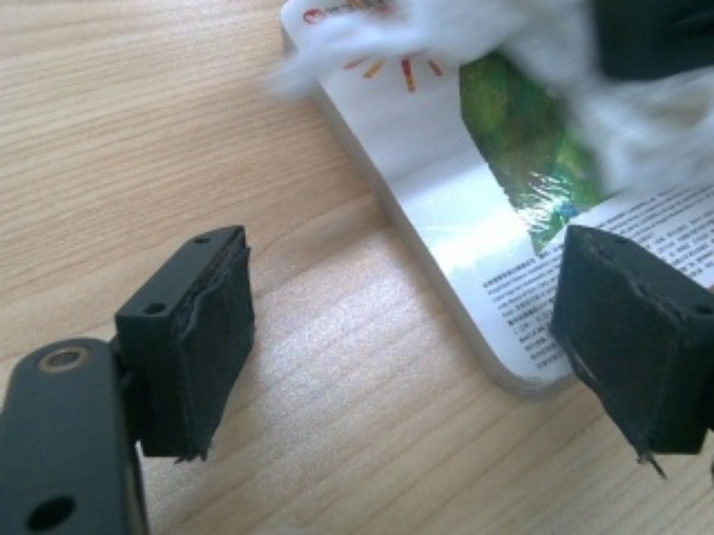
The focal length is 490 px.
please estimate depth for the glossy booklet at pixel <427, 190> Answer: 11.6 centimeters
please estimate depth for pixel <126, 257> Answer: 11.5 centimeters
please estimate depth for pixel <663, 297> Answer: 6.5 centimeters
